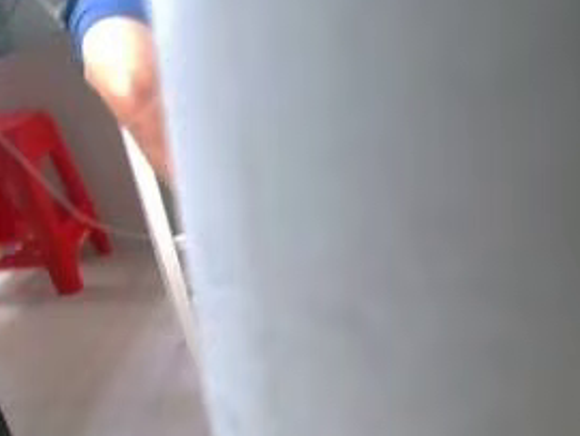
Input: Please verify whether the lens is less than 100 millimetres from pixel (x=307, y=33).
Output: yep
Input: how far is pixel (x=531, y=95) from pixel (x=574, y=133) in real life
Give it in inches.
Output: It's about 0.1 inches.
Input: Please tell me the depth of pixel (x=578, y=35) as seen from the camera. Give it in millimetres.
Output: Around 41 millimetres.
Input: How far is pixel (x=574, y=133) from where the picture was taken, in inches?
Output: Pixel (x=574, y=133) sits about 1.6 inches away.
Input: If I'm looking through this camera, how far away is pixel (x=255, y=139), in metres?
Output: I'd say 0.049 metres.
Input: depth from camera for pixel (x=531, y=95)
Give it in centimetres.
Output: The depth is 4.2 centimetres.
